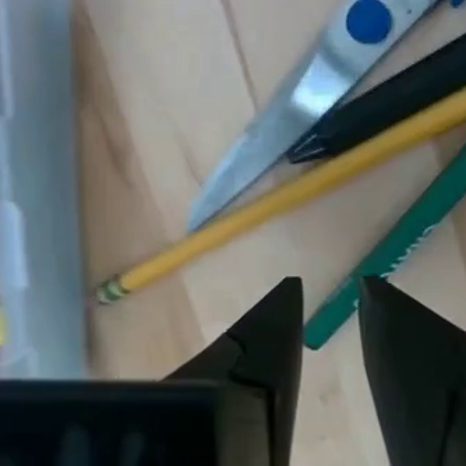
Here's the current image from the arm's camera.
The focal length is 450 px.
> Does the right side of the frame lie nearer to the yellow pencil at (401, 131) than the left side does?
Yes
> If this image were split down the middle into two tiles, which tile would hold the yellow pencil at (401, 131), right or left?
Right
